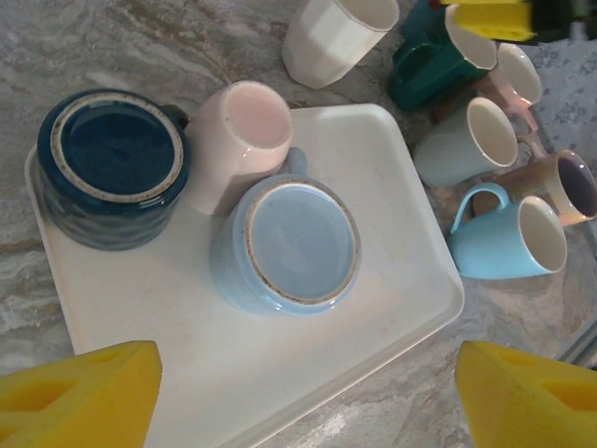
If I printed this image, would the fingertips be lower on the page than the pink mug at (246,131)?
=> Yes.
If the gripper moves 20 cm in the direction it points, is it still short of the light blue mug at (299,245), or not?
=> no
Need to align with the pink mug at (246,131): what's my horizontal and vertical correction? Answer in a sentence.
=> Before approaching the pink mug at (246,131), the arm must first move 4.0 cm left and 2.4 cm up.
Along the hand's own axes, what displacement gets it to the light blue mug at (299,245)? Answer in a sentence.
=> Using the gripper's own axes, the move from the fingertips to the light blue mug at (299,245) is 0.5 cm left, 5.1 cm down and 15.6 cm forward.
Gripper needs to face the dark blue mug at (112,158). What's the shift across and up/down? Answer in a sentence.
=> The lateral and vertical move bringing the gripper in line with the dark blue mug at (112,158) is 11.4 cm left and 1.5 cm up.
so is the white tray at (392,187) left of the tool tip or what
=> no
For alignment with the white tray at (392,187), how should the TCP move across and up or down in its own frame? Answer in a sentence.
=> To line the gripper up with the white tray at (392,187) in its own frame, it should move 10.0 cm right and 7.5 cm down.
